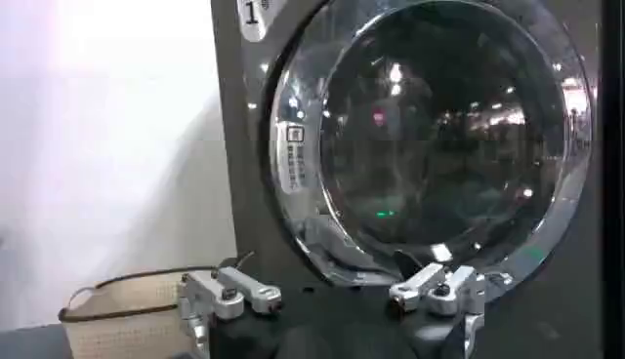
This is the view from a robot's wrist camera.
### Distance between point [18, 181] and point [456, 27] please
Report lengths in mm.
Approx. 1513 mm

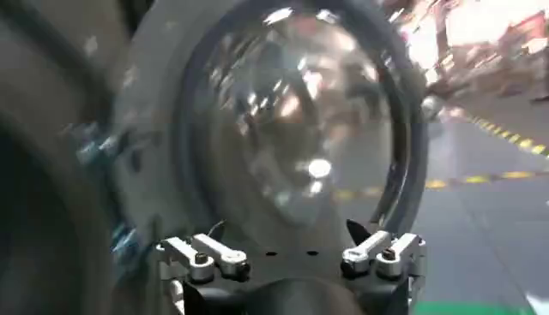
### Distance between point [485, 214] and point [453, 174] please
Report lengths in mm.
Approx. 627 mm

